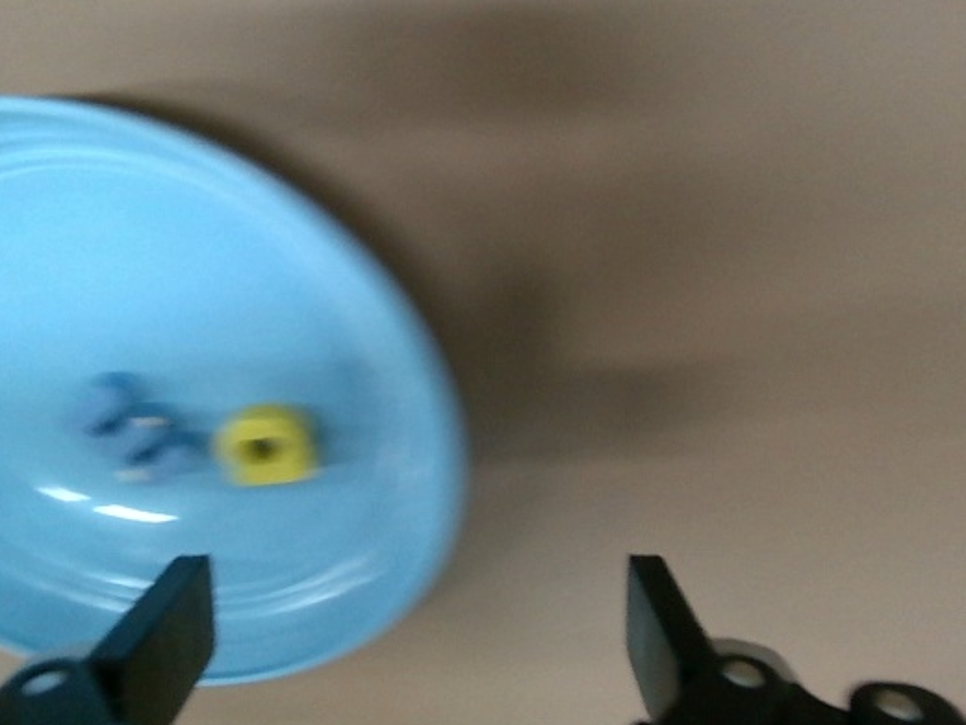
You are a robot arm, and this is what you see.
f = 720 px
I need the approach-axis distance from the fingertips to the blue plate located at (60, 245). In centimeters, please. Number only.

3.6

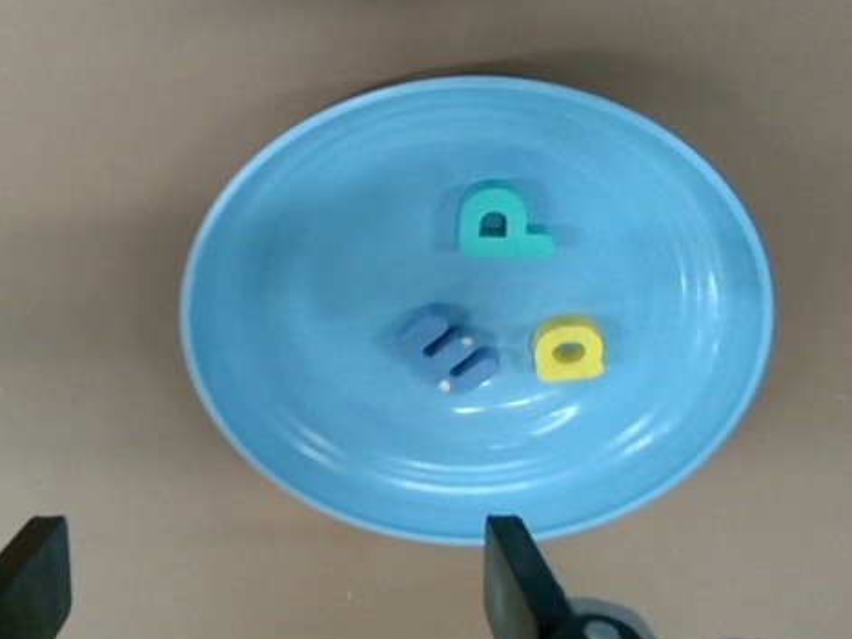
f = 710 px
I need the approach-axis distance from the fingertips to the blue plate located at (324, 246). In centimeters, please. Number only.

9.4

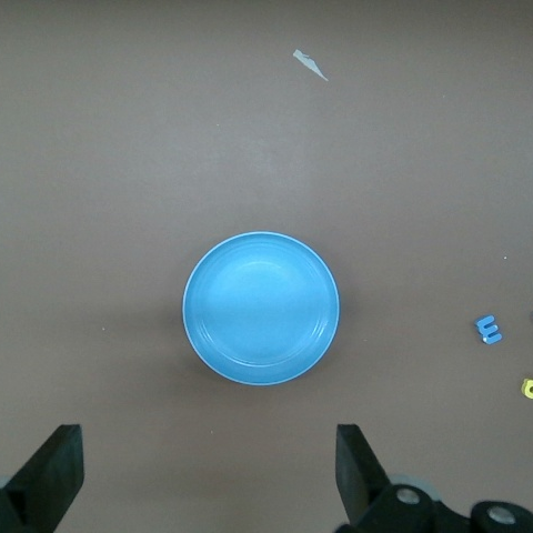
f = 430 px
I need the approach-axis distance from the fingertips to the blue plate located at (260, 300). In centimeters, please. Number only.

39.9

